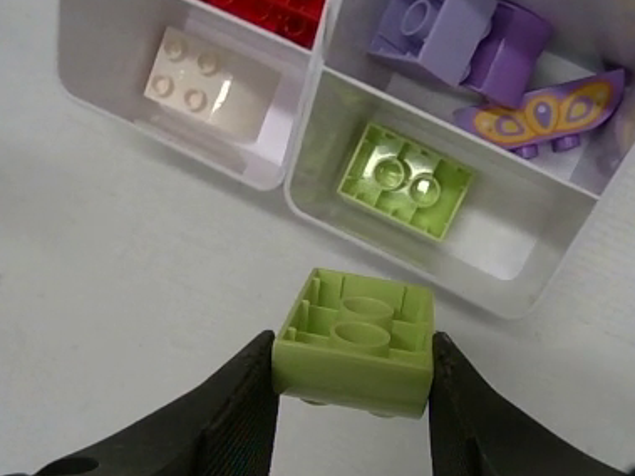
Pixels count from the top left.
From the lens, the spot at pixel (114, 144) is about 12.8 inches away.
From the lens, the lime-green lego at pixel (354, 337) is about 5.5 inches away.
The camera sees the spot at pixel (352, 119) at a depth of 10.0 inches.
The segment joining the spot at pixel (24, 64) and the lime-green lego at pixel (354, 337) has a length of 10.5 inches.
From the lens, the spot at pixel (237, 309) is about 12.4 inches away.
From where the picture was taken, the spot at pixel (24, 64) is about 13.2 inches away.
